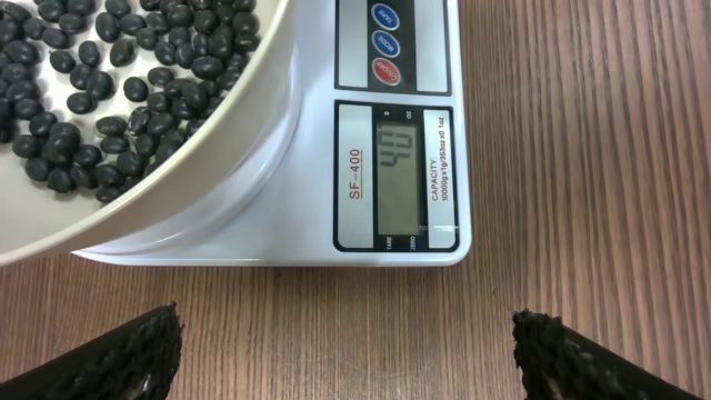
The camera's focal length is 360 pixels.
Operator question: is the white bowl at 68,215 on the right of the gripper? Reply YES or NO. NO
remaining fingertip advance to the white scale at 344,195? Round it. 3in
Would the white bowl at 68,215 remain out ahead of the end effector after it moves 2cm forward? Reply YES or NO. YES
